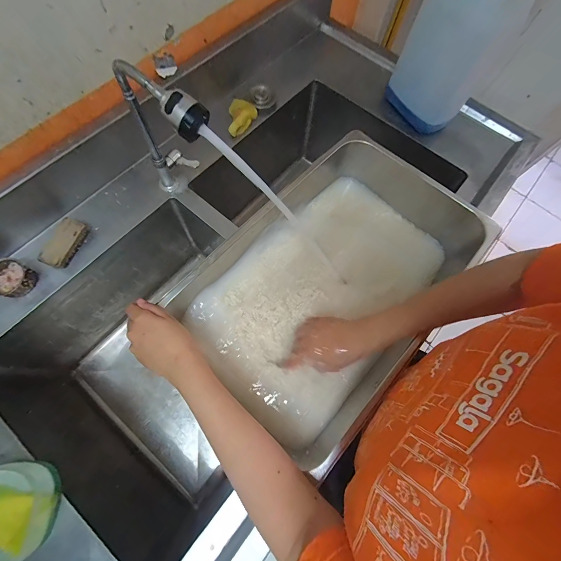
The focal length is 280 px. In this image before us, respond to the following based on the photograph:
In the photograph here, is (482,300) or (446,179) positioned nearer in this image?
(482,300)

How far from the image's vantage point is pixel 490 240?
494 mm

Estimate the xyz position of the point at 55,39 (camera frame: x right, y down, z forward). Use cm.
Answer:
(-35.2, -37.6, 44.0)

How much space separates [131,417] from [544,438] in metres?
0.839

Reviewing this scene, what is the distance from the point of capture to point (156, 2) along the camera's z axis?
51.2cm

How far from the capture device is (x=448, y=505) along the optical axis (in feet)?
0.625

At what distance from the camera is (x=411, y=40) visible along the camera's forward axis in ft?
2.953

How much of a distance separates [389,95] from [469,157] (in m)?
0.259

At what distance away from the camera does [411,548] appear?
0.189 metres

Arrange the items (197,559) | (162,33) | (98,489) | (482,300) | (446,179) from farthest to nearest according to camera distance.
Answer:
1. (446,179)
2. (162,33)
3. (98,489)
4. (197,559)
5. (482,300)

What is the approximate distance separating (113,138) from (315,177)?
44.4cm

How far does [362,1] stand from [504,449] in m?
1.251

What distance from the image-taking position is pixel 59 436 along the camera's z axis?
53.6 centimetres

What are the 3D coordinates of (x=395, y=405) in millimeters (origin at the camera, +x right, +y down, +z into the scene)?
(129, 140, 316)

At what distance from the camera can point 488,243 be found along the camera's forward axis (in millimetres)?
497

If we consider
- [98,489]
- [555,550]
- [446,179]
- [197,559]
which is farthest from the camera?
[446,179]

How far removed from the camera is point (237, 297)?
1.613 feet

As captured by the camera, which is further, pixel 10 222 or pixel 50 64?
pixel 10 222

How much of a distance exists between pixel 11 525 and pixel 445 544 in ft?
1.897

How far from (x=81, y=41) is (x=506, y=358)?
72.6 cm

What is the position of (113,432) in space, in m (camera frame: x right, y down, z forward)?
(-0.407, 0.371, 0.687)

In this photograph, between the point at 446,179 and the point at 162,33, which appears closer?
the point at 162,33

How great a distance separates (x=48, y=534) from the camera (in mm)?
406
